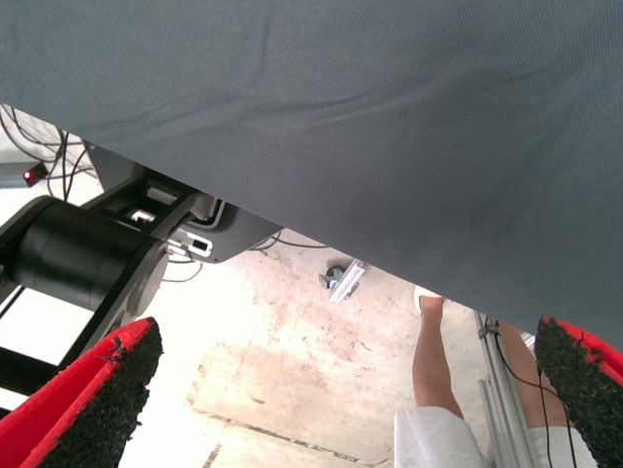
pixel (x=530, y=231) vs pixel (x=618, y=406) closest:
Pixel (x=618, y=406)
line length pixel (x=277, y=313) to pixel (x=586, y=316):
56.5 inches
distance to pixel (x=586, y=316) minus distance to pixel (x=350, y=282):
-43.9 inches
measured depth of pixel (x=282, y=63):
7.3 inches
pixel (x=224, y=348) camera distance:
71.4 inches
